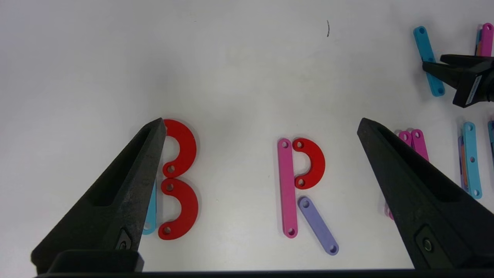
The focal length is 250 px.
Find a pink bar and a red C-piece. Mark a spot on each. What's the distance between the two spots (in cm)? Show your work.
Pink bar: pixel (285, 158), depth: about 33.4 cm
Red C-piece: pixel (307, 180), depth: about 33.7 cm
Offset in the image plane: about 4.2 cm
Depth offset = 33.7 - 33.4 = 0.3 cm
Straight-line distance = sqrt(offset in the image plane^2 + depth offset^2) = sqrt(4.2^2 + 0.3^2) = 4.2 cm
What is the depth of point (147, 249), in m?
0.29
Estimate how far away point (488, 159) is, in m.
0.40
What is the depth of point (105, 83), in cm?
30.9
